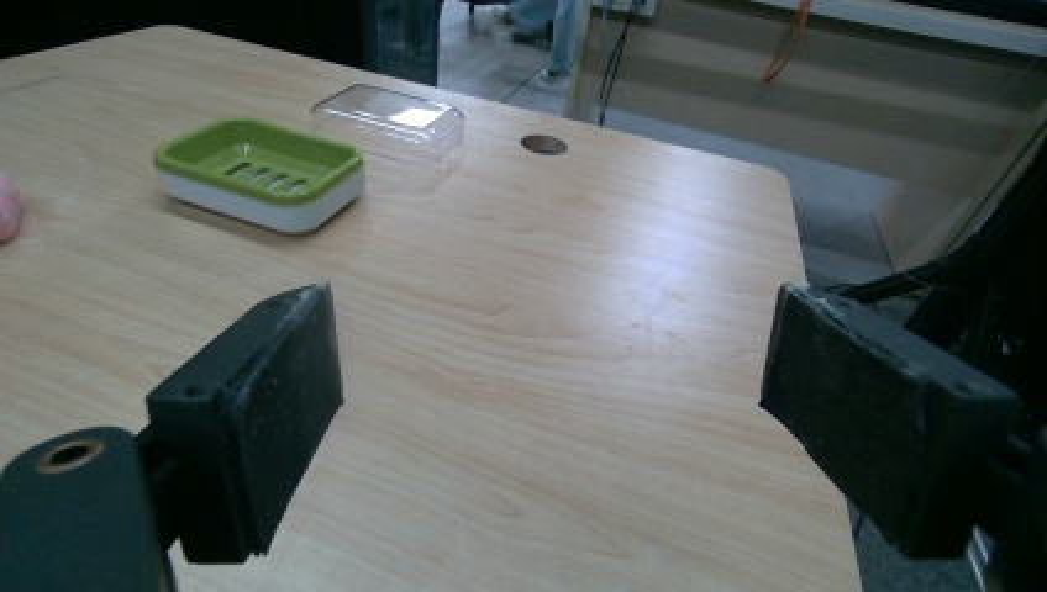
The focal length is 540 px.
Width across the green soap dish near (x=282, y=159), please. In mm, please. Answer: 136 mm.
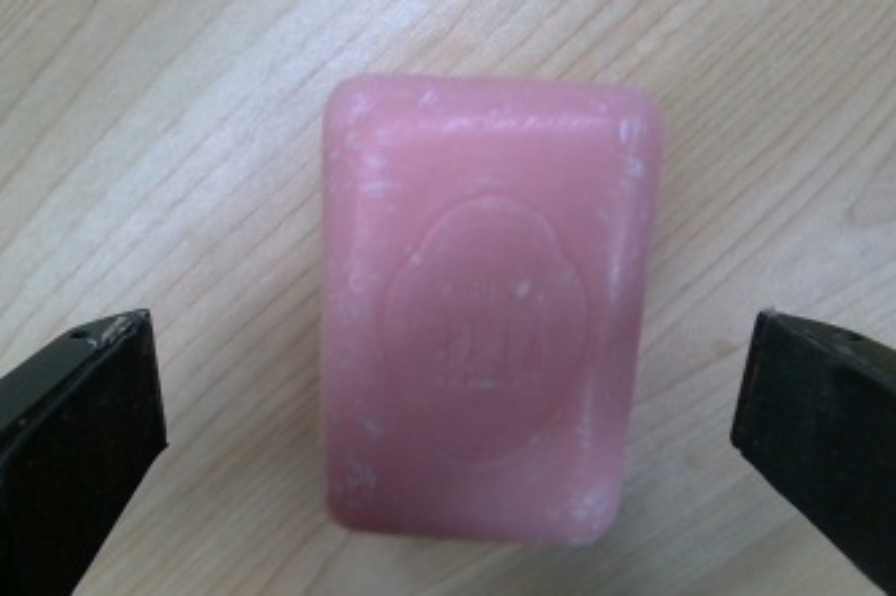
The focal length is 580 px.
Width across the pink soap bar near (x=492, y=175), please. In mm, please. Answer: 49 mm.
